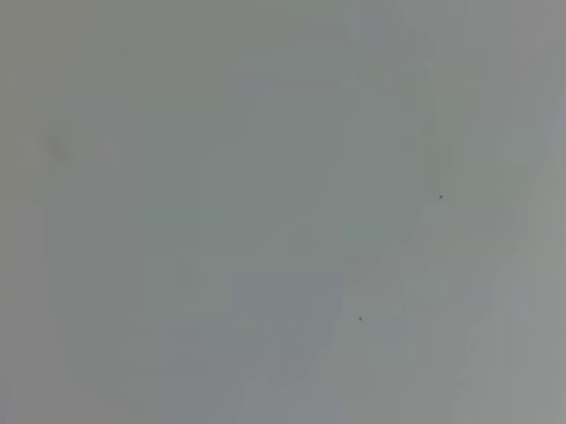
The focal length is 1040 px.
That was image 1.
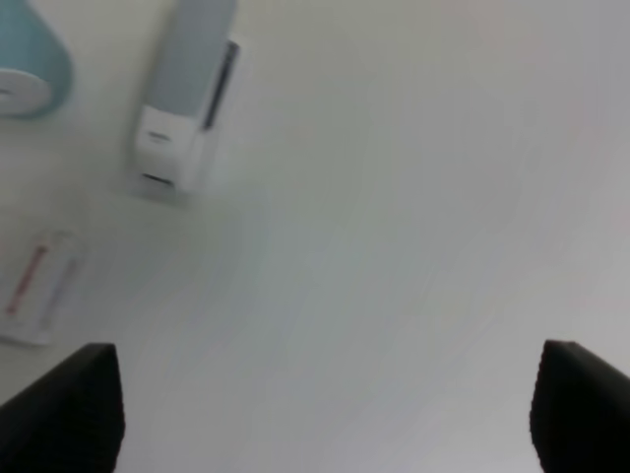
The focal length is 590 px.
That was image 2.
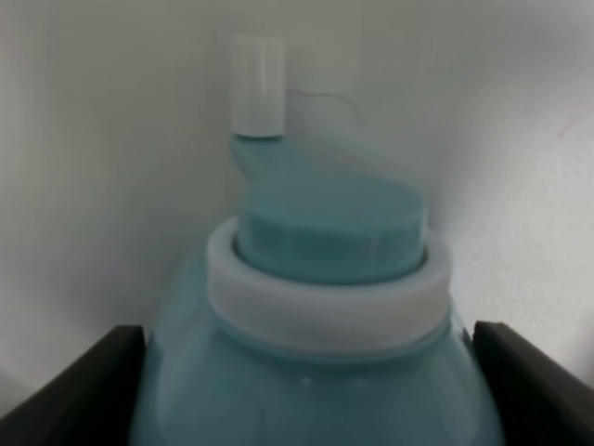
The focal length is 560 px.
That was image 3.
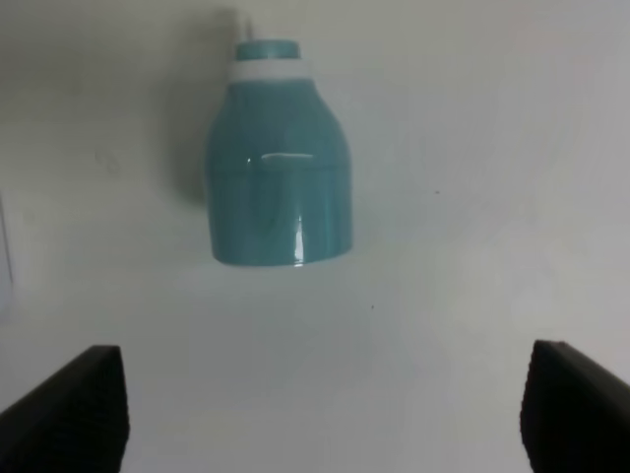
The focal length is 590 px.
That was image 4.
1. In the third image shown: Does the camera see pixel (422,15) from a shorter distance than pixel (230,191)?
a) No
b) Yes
b
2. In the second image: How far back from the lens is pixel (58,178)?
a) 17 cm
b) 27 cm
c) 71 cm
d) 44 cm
d
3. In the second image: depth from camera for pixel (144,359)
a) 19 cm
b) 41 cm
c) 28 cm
b
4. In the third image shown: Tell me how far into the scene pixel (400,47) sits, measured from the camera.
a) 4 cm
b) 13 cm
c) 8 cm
b
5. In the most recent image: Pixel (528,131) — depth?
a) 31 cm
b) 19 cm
a
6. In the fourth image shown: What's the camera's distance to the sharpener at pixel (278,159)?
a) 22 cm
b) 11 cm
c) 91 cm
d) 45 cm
a
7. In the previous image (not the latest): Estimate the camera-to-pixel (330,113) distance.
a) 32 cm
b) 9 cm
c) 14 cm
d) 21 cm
c
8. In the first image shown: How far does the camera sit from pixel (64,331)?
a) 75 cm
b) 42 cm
b
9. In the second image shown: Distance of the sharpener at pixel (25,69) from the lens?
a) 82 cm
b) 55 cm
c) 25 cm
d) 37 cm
d
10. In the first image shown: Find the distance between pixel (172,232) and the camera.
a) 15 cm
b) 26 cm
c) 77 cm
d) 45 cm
d
